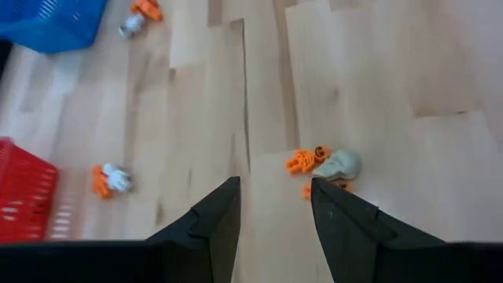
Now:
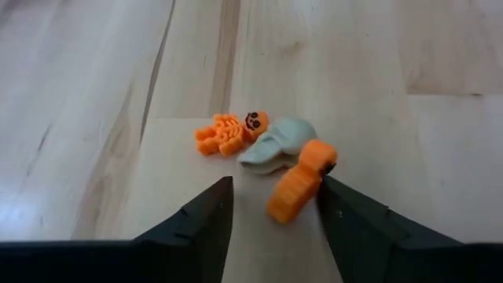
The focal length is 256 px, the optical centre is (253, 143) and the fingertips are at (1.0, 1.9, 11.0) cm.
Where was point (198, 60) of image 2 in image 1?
[273, 112]
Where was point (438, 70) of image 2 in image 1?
[435, 99]
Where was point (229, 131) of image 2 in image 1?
[306, 160]
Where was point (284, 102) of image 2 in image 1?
[334, 134]
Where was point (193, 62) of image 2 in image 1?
[270, 114]
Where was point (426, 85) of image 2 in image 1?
[427, 109]
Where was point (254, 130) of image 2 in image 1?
[321, 157]
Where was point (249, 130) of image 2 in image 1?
[318, 158]
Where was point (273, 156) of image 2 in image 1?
[335, 173]
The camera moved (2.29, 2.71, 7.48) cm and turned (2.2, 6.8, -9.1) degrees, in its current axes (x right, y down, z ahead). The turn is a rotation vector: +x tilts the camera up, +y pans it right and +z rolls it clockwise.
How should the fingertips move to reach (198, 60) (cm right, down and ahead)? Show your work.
Same point in image 1: (273, 112)
Lens distortion: small
Without the rotation = (273, 112) rotated by (-2.2, -6.8, 9.1) degrees = (247, 123)
Shift in y = 123 - 60 = 63 px
Pixels from centre = 123 - 143 = -20 px
Depth = (focal length * move down - pixels from centre * move ahead) / shift = (256 * 2.71 - (-20) * 7.48) / 63 = (693.76 - (-149.6)) / 63 = 843.36 / 63 = 13.4 cm
Right of the camera = (x - centre x) * depth / focal length = (198 - 253) * 13.4 / 256 = -2.9 cm
Down from the camera = (y - centre y) * depth / focal length = (60 - 143) * 13.4 / 256 = -4.3 cm
Offset = (right, down, depth) - fingertips = (-2.9, -4.3, 13.4) - (1.0, 1.9, 11.0) = (-3.9, -6.2, 2.4) cm
Is that point where the fingertips would close? no
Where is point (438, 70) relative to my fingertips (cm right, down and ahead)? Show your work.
Same point in image 1: (435, 99)
Lens distortion: small
Without the rotation = (435, 99) rotated by (-2.2, -6.8, 9.1) degrees = (396, 137)
Shift in y = 137 - 70 = 67 px
Pixels from centre = 137 - 143 = -6 px
Depth = (focal length * move down - pixels from centre * move ahead) / shift = (256 * 2.71 - (-6) * 7.48) / 67 = (693.76 - (-44.88)) / 67 = 738.64 / 67 = 11.0 cm
Right of the camera ~ 8.1 cm
Down from the camera ~ -3.2 cm
Offset = (right, down, depth) - fingertips = (8.1, -3.2, 11.0) - (1.0, 1.9, 11.0) = (7.1, -5.1, 0.0) cm
Is that point where the fingertips would close? no
